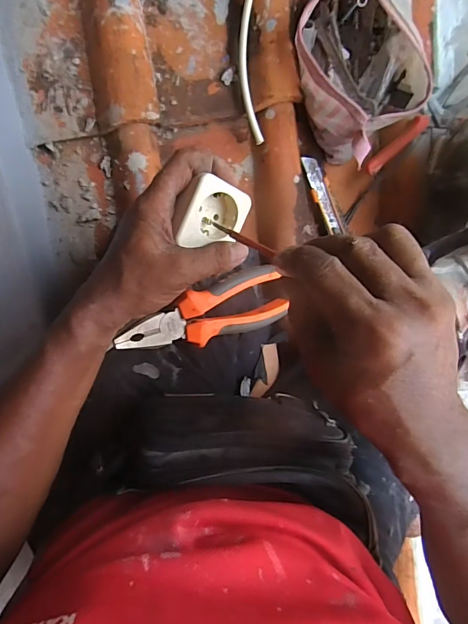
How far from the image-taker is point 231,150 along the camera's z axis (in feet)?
1.744

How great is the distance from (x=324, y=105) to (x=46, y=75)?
1.083ft

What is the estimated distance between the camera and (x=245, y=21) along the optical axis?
475 millimetres

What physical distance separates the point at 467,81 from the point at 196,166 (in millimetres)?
471

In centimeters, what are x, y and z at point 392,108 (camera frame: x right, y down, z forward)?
(19.4, -25.3, 51.2)

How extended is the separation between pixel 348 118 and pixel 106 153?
11.58 inches

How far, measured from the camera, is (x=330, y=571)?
0.888 ft

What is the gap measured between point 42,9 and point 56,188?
0.196 m

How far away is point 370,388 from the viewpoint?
22.4 cm

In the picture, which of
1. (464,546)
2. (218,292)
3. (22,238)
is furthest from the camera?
(22,238)

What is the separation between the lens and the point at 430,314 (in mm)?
216

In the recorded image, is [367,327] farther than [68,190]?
No

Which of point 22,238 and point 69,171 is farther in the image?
point 69,171

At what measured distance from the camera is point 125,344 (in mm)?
354

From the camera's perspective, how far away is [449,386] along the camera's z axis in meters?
0.241

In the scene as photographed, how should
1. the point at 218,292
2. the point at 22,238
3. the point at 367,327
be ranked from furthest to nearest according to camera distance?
the point at 22,238, the point at 218,292, the point at 367,327

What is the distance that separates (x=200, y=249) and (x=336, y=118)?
27.9 centimetres

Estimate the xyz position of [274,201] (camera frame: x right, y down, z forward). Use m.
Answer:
(0.050, -0.143, 0.528)

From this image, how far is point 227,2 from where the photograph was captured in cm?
48.7

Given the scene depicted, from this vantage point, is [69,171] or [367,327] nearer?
[367,327]

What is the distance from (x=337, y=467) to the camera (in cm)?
34.7

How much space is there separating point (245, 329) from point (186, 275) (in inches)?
4.63

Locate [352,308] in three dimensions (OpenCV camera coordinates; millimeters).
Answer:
(62, -2, 218)
